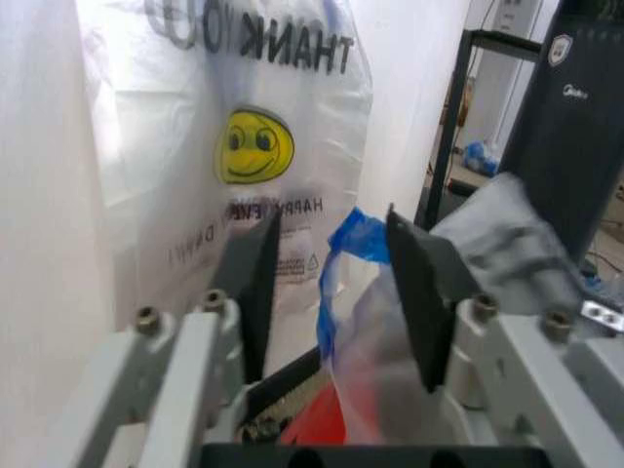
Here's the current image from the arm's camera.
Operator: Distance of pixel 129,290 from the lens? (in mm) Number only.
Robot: 222
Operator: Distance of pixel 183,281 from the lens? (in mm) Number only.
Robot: 284
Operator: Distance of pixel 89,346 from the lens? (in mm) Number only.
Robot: 309
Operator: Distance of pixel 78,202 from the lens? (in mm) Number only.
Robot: 262
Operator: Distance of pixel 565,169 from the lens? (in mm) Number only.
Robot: 640
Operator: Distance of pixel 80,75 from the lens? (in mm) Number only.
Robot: 238
